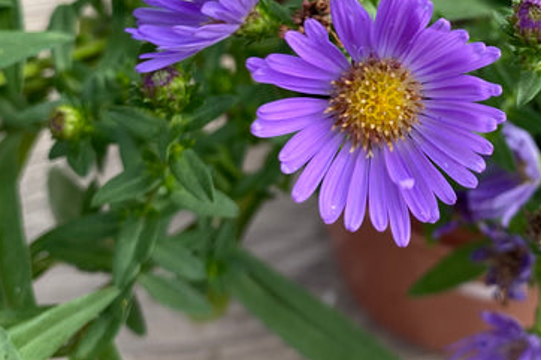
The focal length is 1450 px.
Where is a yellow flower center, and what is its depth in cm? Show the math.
Location: (375, 102)
Edges: (334, 127), (414, 78)
Apparent span = √((414 − 334)² + (127 − 78)²) = 94 px
Actual span ≈ 1.3 cm
Distance from the camera = focal length × actual span / apparent span = 1450 × 1.3 / 94 = 20.1 cm
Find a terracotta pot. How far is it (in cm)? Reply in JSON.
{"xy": [428, 312], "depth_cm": 29.9}
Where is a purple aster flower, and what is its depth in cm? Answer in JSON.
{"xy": [381, 111], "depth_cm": 20.5}
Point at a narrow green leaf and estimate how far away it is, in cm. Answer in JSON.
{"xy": [322, 330], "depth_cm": 27.1}
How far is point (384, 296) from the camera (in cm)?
30.6
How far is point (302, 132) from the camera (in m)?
0.202
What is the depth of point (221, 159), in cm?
25.7
